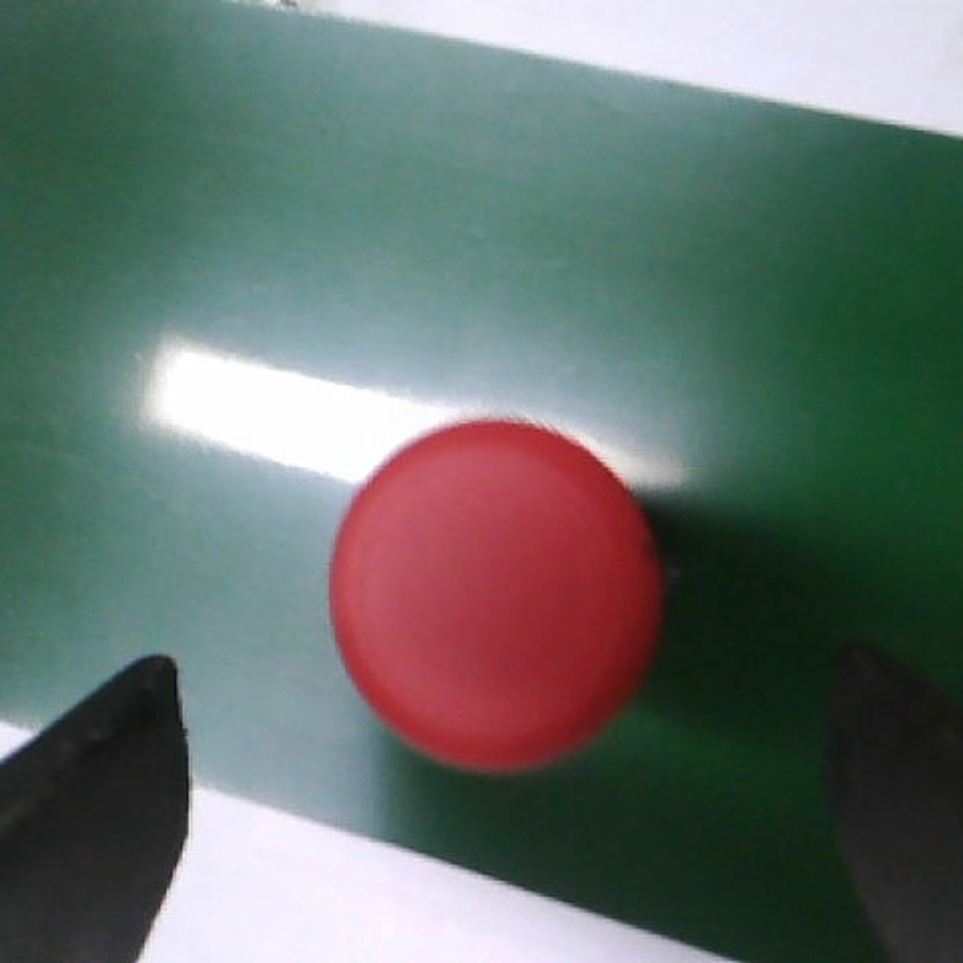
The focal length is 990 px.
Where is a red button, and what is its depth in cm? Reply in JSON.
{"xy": [498, 572], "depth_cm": 11.1}
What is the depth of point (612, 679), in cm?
11.0
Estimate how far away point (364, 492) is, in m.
0.118
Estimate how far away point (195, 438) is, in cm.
19.1
